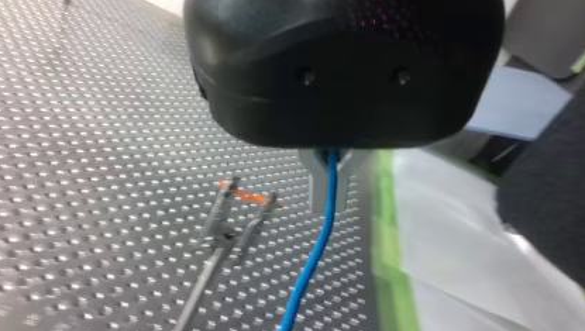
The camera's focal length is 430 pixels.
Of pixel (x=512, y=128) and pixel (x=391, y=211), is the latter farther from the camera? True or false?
False.
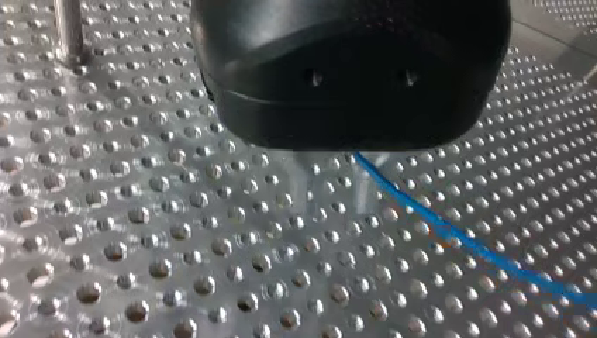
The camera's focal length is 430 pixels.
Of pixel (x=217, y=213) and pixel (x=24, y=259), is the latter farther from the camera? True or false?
False.
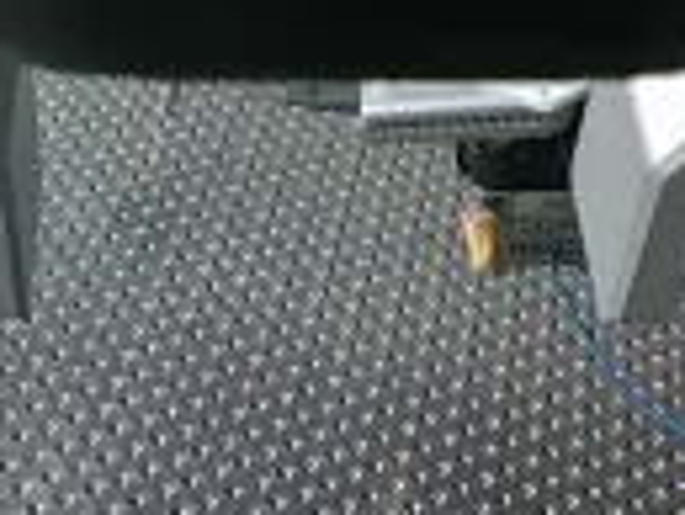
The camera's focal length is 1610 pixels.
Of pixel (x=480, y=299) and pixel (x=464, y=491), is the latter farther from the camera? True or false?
False.
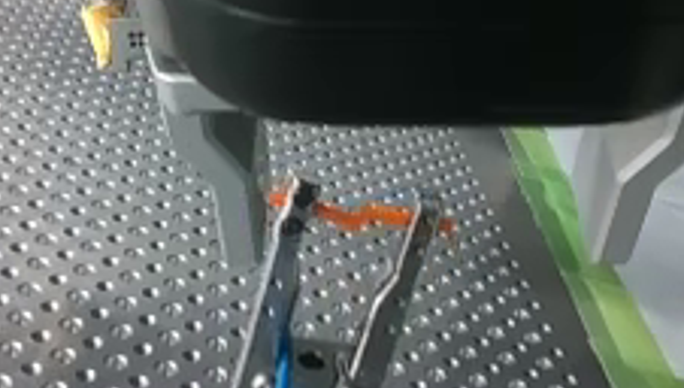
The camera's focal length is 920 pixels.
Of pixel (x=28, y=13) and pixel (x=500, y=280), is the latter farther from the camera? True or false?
False.
